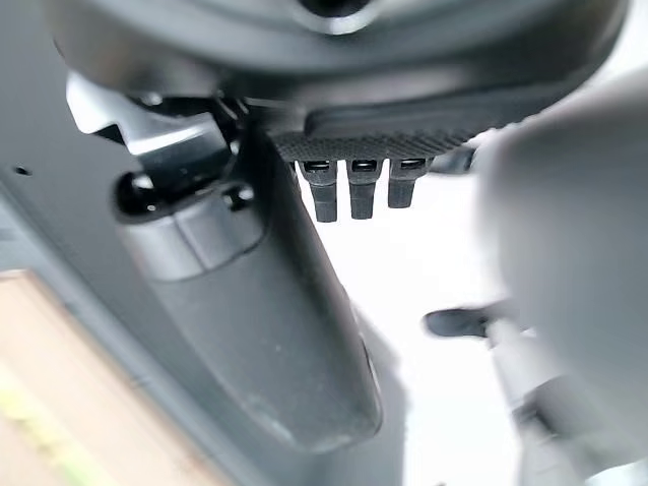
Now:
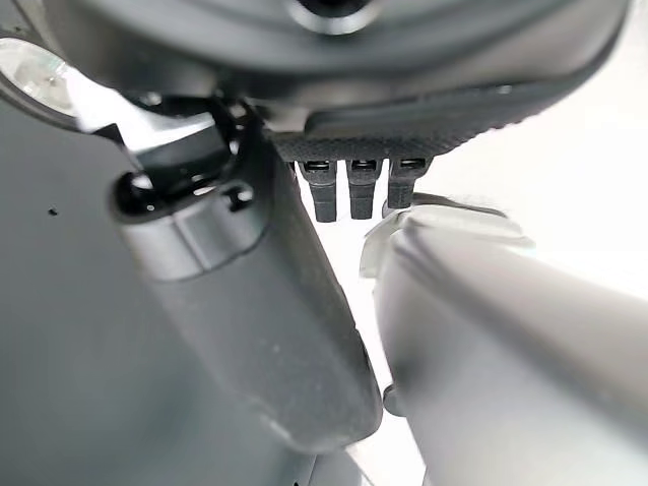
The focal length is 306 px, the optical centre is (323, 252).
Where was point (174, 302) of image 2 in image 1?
on the gripper
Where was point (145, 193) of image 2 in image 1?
on the gripper
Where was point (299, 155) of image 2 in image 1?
on the gripper
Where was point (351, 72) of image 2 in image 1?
on the gripper
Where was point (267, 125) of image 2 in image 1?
on the gripper
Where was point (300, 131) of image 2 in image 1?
on the gripper
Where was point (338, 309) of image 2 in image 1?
on the gripper
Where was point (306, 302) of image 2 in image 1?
on the gripper
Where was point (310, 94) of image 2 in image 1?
on the gripper
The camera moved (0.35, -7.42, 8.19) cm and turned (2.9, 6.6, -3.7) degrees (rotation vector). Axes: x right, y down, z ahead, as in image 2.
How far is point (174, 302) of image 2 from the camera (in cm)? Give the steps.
Same point in image 1: it moves with the camera, so can't triangulate
Estimated depth ≈ 6.6 cm
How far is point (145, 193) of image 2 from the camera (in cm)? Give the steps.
Same point in image 1: it moves with the camera, so can't triangulate
Estimated depth ≈ 6.2 cm
